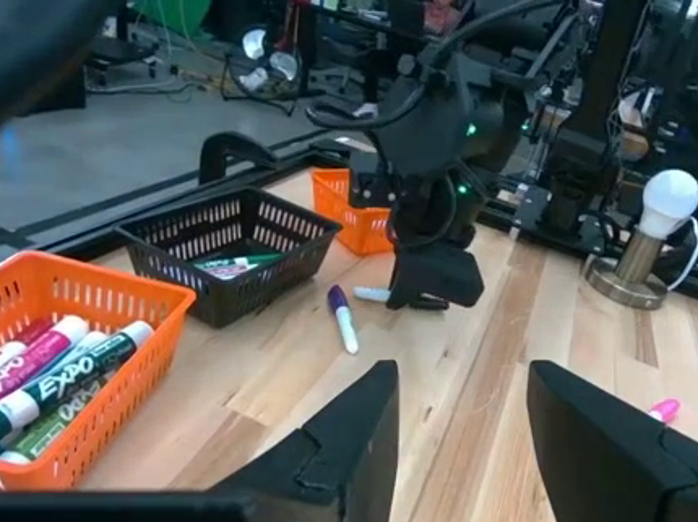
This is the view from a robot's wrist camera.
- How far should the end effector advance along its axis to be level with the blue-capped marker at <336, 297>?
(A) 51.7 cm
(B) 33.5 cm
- B
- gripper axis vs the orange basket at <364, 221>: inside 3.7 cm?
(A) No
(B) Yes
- A
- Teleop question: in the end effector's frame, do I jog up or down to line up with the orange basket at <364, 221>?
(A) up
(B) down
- B
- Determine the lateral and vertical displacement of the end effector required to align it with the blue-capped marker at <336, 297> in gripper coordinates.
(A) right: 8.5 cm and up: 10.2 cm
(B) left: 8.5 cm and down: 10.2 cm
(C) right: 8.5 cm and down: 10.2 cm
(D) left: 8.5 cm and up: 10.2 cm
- B
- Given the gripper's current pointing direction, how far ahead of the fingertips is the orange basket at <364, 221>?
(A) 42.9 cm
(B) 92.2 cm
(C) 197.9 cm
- A
